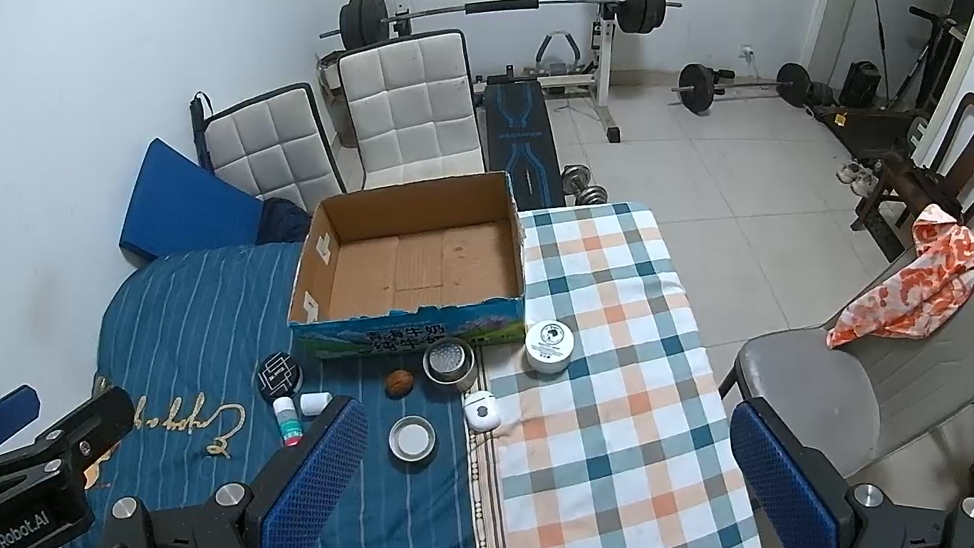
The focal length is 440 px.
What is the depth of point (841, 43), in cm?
218.5
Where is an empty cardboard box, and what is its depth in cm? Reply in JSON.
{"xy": [416, 265], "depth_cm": 71.0}
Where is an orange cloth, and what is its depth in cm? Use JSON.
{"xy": [915, 283], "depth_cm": 70.7}
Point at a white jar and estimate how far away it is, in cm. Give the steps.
Location: (549, 347)
Edges: (549, 320), (549, 375)
Size in the image = 375 - 320 = 55 px
Real size ~ 7.7 cm
Distance = focal length * real size / size in the image = 440 * 7.7 / 55 = 61.6 cm
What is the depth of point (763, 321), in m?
1.452
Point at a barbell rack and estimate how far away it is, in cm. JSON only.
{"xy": [509, 5], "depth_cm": 169.7}
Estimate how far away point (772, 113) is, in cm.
237.7
